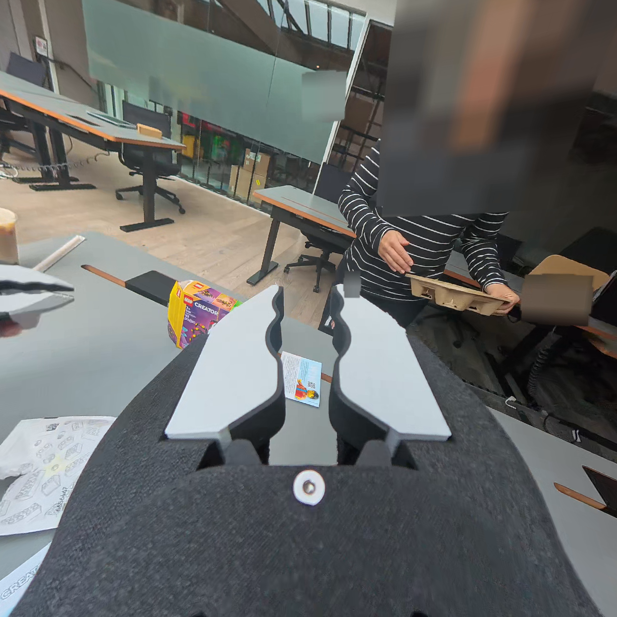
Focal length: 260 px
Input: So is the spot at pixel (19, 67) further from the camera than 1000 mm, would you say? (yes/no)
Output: yes
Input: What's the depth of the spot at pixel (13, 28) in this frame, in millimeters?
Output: About 3770 mm from the camera.
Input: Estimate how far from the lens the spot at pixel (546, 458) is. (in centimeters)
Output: Around 61.8 cm.
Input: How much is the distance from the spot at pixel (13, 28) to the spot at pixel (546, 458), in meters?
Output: Best guess: 7.297 m.
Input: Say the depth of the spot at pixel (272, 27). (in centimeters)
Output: About 305.5 cm.
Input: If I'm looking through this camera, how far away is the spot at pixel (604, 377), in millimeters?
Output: It's about 2550 mm away.
